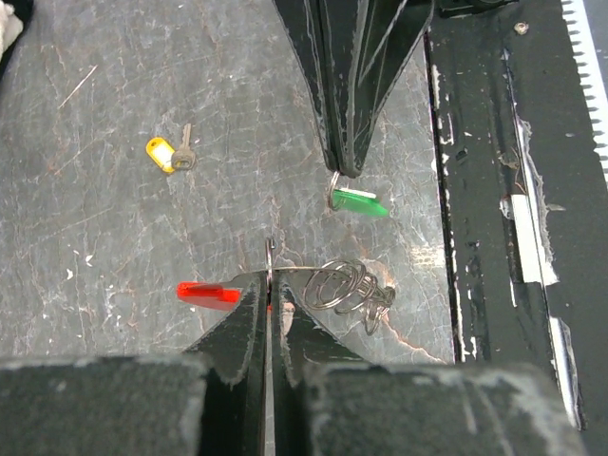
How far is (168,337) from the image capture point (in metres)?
0.351

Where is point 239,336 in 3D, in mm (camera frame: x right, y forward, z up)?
(-14, 89, -24)

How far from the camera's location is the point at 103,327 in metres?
0.366

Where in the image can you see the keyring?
(338, 285)

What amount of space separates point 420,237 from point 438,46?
7.32 inches

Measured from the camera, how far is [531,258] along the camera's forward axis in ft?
1.037

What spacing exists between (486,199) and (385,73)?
19.8 cm

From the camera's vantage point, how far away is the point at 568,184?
1.069ft

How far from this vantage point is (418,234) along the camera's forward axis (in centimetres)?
33.9

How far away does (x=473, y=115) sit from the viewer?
36.1cm

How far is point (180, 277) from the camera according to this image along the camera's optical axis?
1.203ft

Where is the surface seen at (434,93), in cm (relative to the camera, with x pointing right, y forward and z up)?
(11.6, 37.5, 12.0)

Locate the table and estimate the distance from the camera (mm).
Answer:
(104, 248), 391 mm

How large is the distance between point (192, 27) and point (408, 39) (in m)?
0.363

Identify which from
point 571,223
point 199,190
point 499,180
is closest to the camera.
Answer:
point 571,223

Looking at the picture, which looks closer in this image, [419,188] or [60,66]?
[419,188]

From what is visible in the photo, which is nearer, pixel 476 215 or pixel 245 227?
pixel 476 215

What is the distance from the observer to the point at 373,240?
344 mm

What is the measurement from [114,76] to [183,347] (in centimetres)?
32.3
